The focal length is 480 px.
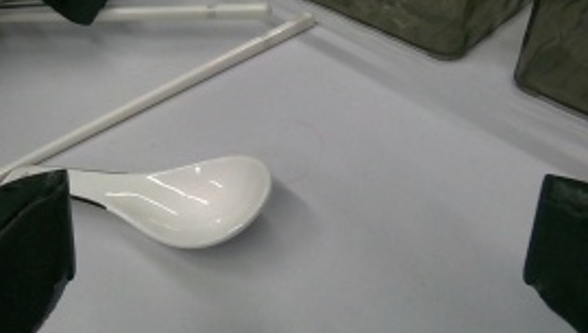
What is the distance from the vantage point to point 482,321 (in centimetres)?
15.2

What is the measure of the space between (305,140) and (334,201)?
0.117 ft

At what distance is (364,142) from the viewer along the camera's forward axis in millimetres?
207

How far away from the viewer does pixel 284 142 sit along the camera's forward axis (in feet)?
0.70

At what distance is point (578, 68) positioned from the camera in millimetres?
194

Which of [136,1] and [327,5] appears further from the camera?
[136,1]

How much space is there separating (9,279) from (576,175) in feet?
0.61

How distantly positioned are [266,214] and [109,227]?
2.59 inches

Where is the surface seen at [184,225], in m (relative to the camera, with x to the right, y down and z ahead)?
(-0.041, 0.022, 0.176)

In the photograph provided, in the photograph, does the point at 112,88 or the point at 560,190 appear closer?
the point at 560,190

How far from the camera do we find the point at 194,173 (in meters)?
0.19

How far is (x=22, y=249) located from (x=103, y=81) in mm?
217

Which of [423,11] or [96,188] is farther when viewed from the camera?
[423,11]

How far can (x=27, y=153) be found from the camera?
8.94 inches

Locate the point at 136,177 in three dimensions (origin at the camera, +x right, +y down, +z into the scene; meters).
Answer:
(-0.065, 0.004, 0.190)

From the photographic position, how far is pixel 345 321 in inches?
6.15

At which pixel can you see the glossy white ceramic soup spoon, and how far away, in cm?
(181, 201), 18.3 cm

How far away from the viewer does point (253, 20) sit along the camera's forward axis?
28.2cm
